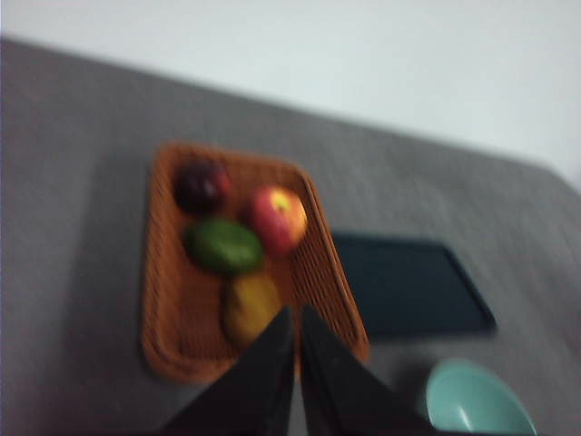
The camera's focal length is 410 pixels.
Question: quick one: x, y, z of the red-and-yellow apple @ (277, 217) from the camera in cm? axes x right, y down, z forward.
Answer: (-2.2, -0.1, 44.1)

